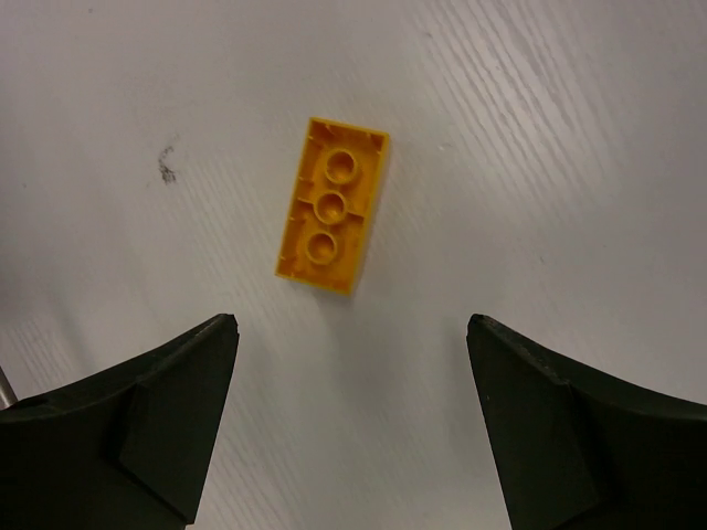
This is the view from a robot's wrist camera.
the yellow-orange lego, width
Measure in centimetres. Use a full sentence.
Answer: The width of the yellow-orange lego is 3.1 centimeters.
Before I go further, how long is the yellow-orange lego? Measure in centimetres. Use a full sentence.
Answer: The longest measurement of the yellow-orange lego is around 6.2 centimeters.
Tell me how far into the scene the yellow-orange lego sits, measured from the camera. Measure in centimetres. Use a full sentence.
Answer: In camera coordinates, the yellow-orange lego has a depth of 17.0 centimeters.
